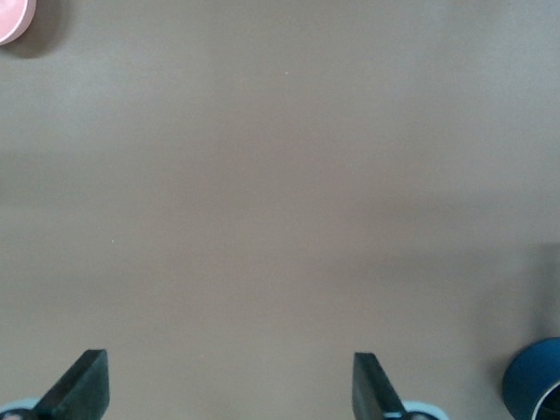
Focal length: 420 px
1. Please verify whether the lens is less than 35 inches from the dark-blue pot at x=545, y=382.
yes
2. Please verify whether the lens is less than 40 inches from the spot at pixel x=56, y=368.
yes
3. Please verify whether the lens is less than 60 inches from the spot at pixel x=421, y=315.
yes
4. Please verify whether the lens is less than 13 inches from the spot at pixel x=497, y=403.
no
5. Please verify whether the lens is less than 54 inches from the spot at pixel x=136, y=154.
yes
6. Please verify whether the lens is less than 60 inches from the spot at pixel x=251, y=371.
yes
